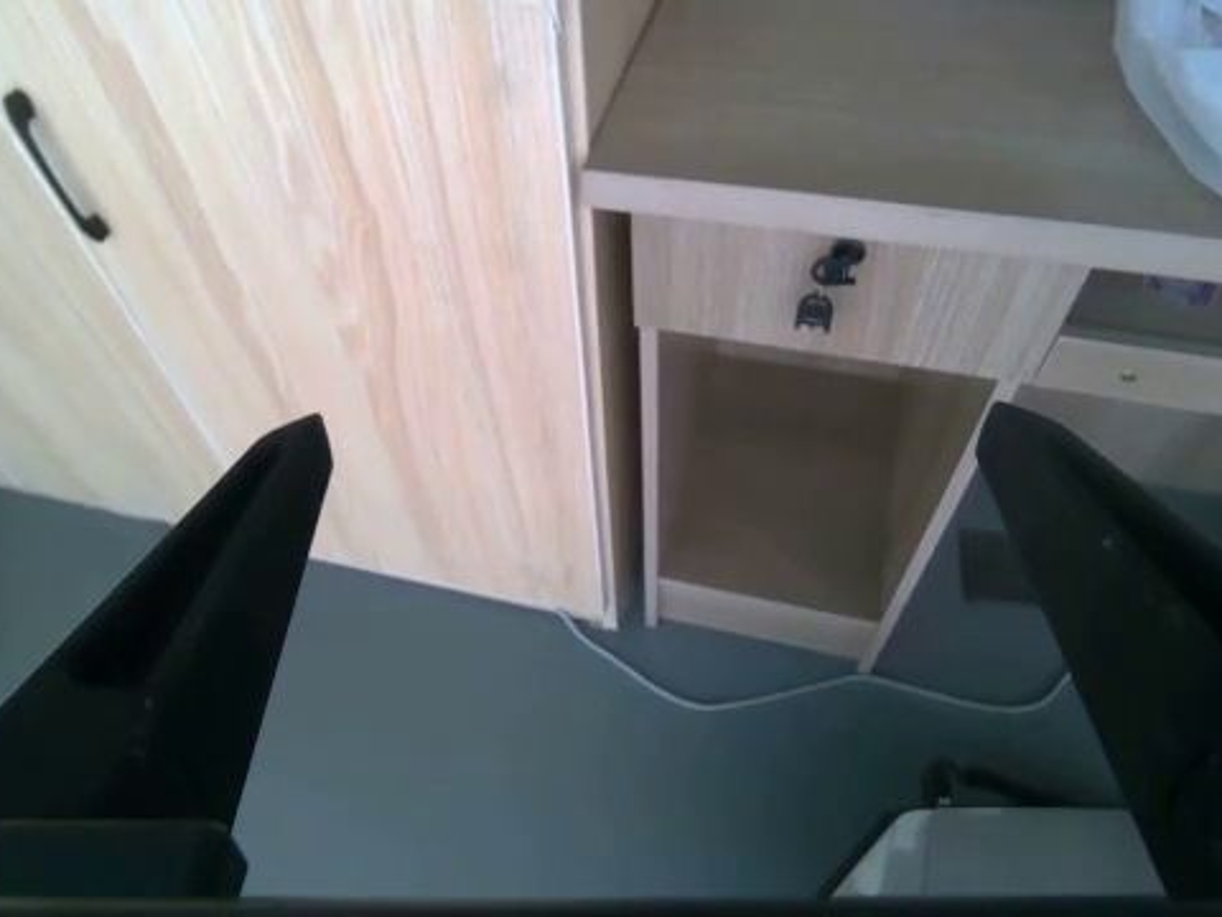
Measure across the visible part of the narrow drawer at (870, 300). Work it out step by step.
True size ≈ 29.5 cm
Edge pixels: (636, 269), (1057, 325)
Apparent size = √((1057 - 636)² + (325 - 269)²) = 425 px
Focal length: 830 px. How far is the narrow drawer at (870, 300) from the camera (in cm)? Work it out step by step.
Depth = focal length · true size / apparent size = 830 · 29.5 / 425 = 57.6 cm
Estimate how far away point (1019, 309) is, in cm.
56.7
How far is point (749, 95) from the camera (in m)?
0.589
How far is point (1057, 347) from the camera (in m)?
0.598
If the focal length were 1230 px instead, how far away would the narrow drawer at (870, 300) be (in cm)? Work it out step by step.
Depth = focal length · true size / apparent size = 1230 · 29.5 / 425 = 85.4 cm
